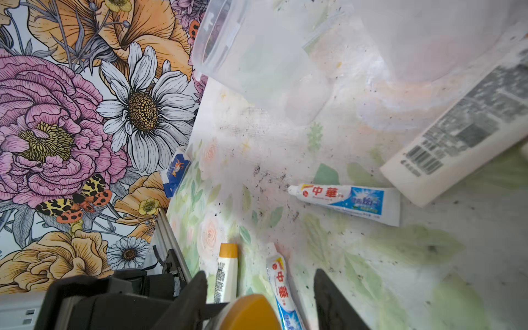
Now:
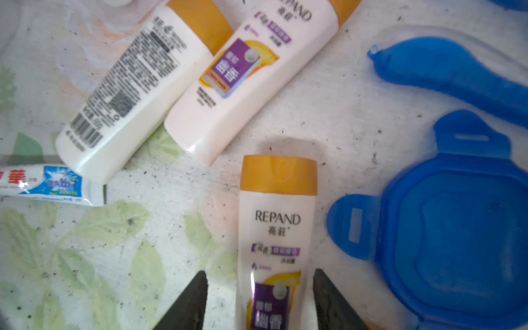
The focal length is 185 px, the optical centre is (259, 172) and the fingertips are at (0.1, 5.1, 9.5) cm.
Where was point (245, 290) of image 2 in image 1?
out of view
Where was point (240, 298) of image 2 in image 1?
out of view
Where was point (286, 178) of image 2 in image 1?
out of view
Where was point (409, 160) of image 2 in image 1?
out of view
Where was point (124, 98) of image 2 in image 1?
[477, 130]
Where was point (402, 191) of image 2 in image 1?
out of view
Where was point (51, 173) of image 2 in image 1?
[356, 192]
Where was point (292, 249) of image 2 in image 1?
out of view
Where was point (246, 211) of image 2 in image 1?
out of view
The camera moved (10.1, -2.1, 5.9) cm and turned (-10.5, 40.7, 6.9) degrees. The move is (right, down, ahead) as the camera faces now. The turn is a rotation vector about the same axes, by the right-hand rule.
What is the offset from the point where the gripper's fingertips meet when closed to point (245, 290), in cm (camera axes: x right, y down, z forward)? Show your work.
Match in image 1: out of view, so can't triangulate
Depth ≈ 9.8 cm
Right of the camera ≈ -0.7 cm
Down from the camera ≈ 5.8 cm
Offset = (right, down, depth) - fingertips = (-0.7, 5.8, 9.8) - (0.1, 5.1, 9.5) = (-0.8, 0.7, 0.3) cm
Between the fingers? yes
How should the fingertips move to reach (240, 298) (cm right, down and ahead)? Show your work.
Match in image 1: out of view, so can't triangulate
Depth ≈ 10.0 cm
Right of the camera ≈ -1.0 cm
Down from the camera ≈ 6.3 cm
Offset = (right, down, depth) - fingertips = (-1.0, 6.3, 10.0) - (0.1, 5.1, 9.5) = (-1.1, 1.2, 0.5) cm
Between the fingers? maybe
